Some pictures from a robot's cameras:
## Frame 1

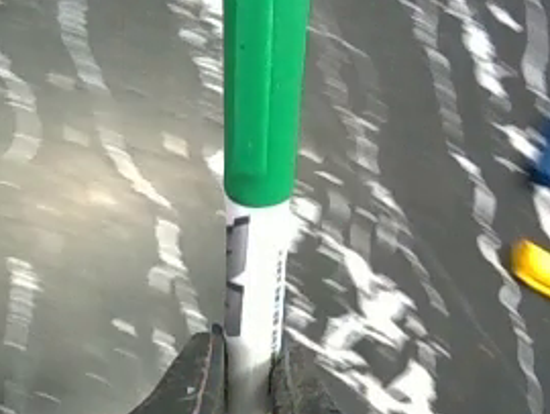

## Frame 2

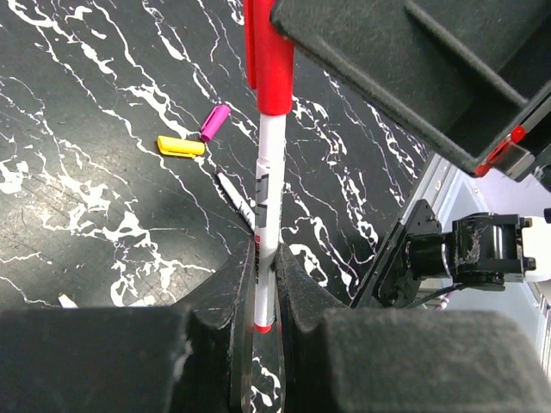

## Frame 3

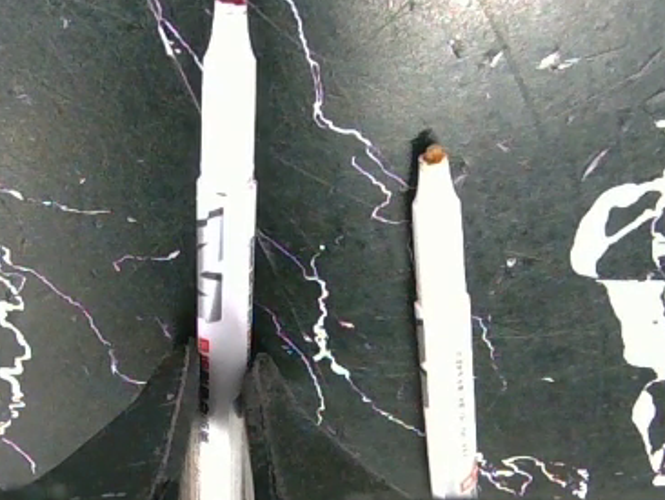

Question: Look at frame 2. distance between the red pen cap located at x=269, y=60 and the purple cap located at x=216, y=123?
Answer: 0.236 m

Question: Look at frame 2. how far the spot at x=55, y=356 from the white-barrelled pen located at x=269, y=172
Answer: 0.094 m

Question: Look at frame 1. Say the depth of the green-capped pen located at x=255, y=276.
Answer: 0.130 m

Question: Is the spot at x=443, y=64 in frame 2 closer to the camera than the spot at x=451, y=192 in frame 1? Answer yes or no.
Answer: yes

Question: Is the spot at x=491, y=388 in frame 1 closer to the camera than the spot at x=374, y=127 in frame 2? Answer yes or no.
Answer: yes

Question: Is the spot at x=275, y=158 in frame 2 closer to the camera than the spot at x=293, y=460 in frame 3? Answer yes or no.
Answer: no

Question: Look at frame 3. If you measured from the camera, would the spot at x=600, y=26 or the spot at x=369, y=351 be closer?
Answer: the spot at x=600, y=26

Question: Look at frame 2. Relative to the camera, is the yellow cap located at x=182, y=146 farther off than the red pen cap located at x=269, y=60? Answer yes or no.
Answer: yes

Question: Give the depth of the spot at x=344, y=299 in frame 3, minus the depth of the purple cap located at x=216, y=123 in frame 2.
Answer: -0.182 m

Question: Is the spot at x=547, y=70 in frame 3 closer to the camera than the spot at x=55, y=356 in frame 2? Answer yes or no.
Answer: no

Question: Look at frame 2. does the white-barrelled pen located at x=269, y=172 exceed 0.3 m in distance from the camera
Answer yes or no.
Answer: no

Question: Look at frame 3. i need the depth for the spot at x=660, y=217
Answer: 0.136 m

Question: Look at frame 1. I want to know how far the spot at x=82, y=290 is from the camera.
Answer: 0.252 m

